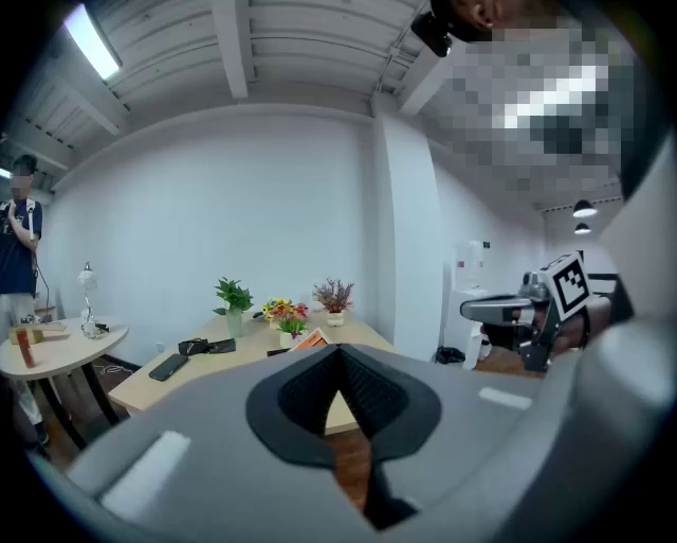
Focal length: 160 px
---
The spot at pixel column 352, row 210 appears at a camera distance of 4.5 feet.
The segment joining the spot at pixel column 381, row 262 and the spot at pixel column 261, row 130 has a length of 5.5 feet.
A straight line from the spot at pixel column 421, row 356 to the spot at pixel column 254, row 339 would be 4.7 feet long.
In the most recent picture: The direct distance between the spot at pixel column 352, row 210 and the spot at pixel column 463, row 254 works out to 3.7 feet.
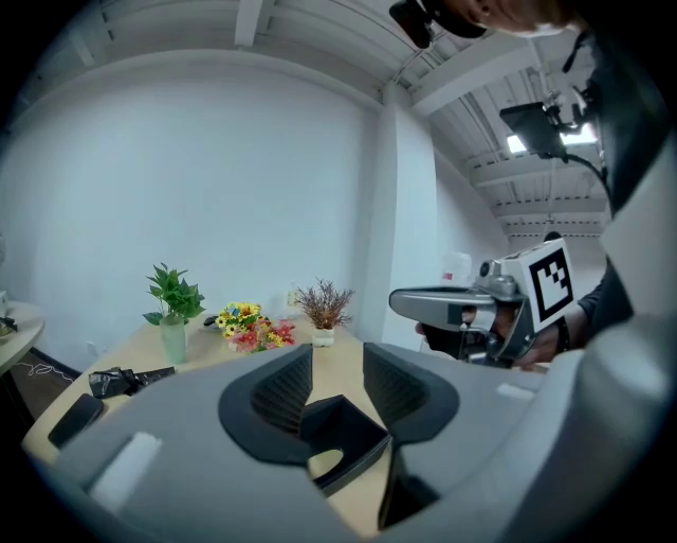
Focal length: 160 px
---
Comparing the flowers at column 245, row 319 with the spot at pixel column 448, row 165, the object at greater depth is the spot at pixel column 448, row 165.
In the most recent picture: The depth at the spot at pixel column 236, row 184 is 2.6 feet.
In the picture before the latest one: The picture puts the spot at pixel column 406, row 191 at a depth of 4.0 feet.
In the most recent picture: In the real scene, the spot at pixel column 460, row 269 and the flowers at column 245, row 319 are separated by 5.3 feet, point to point.
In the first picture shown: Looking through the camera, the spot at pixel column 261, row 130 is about 3.7 feet away.
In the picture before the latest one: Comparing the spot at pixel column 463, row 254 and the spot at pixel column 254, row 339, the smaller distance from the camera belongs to the spot at pixel column 254, row 339.
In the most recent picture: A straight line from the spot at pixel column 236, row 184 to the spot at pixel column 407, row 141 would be 4.5 feet long.
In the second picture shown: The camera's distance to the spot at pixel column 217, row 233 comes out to 2.6 feet.
